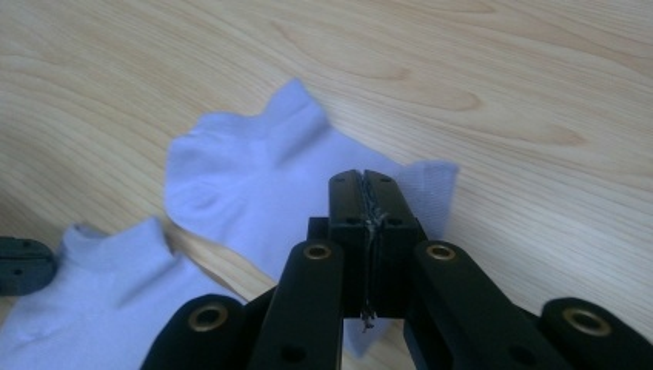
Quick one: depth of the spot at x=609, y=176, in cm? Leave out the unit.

15.4

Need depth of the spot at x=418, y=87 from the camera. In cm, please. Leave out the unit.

18.6

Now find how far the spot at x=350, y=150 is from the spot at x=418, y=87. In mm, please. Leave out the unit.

53

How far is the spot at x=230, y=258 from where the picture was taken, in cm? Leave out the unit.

16.8

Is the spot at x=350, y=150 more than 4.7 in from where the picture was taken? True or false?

True

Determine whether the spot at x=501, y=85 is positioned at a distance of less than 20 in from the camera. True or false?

True

